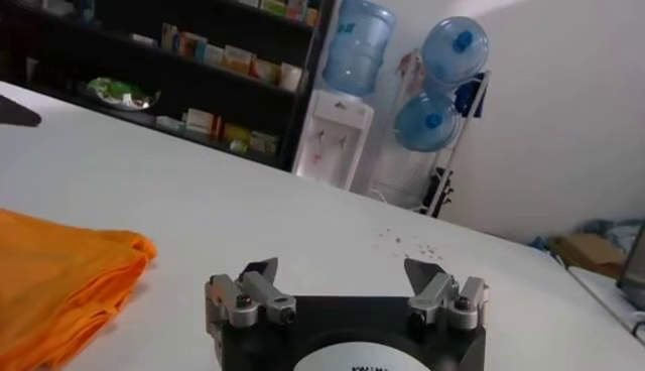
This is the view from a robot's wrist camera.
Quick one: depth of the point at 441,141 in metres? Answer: 1.45 meters
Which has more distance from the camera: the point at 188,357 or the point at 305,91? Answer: the point at 305,91
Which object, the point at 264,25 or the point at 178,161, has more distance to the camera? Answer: the point at 264,25
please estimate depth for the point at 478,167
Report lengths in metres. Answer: 1.88 meters
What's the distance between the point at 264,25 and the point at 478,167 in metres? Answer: 1.39 meters
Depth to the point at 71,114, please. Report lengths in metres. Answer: 0.62 meters
